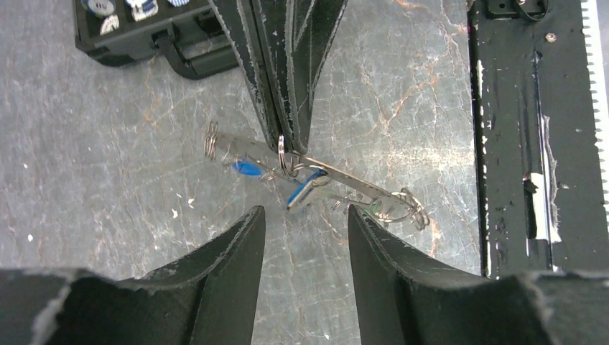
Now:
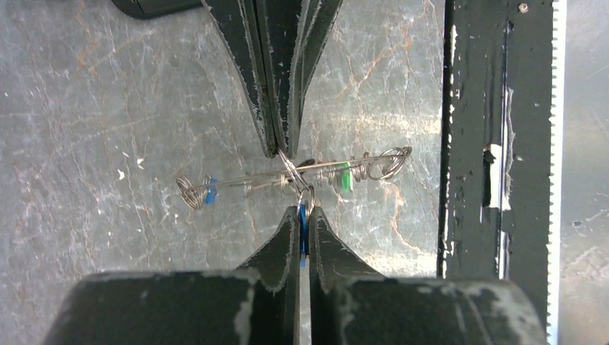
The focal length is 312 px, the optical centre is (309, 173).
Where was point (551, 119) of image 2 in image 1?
[597, 144]
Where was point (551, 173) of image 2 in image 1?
[605, 201]
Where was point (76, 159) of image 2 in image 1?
[139, 200]
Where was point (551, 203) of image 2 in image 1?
[607, 234]
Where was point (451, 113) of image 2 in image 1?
[484, 144]
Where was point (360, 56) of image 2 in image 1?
[388, 96]
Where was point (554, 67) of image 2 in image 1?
[593, 91]
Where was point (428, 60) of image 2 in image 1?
[455, 94]
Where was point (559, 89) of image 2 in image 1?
[602, 113]
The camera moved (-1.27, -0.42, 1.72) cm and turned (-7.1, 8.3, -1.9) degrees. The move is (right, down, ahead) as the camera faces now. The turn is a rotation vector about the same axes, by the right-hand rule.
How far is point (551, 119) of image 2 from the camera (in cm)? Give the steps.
Same point in image 1: (597, 144)
Lens distortion: small
Corrected for the turn = (597, 144) rotated by (7.1, -8.3, 1.9) degrees = (528, 118)
Shift in x = 528 − 551 = -23 px
Pixels from centre = 528 − 309 = 219 px
Depth = (focal length × move right − pixels from centre × move ahead) ÷ shift = (312 × (-1.27) − 219 × 1.72) ÷ (-23) = (-396.24 − 376.68) ÷ (-23) = -772.92 ÷ (-23) = 33.6 cm
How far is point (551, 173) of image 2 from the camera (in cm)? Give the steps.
Same point in image 1: (605, 201)
Lens distortion: small
Corrected for the turn = (605, 201) rotated by (7.1, -8.3, 1.9) degrees = (528, 169)
Shift in x = 528 − 551 = -23 px
Pixels from centre = 528 − 309 = 219 px
Depth = (focal length × move right − pixels from centre × move ahead) ÷ shift = (312 × (-1.27) − 219 × 1.72) ÷ (-23) = (-396.24 − 376.68) ÷ (-23) = -772.92 ÷ (-23) = 33.6 cm
